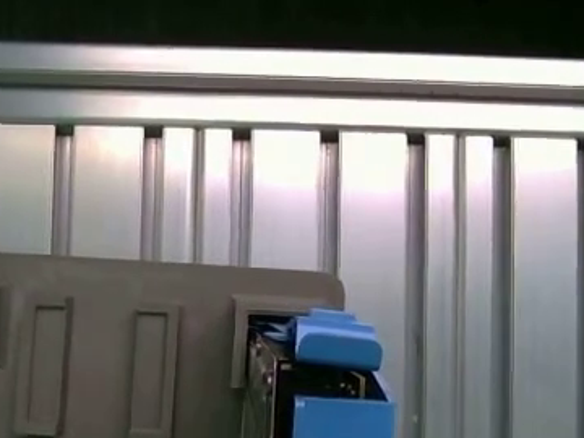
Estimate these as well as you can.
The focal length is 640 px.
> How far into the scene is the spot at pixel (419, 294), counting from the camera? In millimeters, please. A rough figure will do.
Approximately 293 millimetres
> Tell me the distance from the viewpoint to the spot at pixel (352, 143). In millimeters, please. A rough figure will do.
Approximately 297 millimetres
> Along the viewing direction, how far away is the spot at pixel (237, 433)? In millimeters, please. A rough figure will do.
Approximately 269 millimetres
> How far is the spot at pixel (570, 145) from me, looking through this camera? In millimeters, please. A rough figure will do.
Approximately 306 millimetres
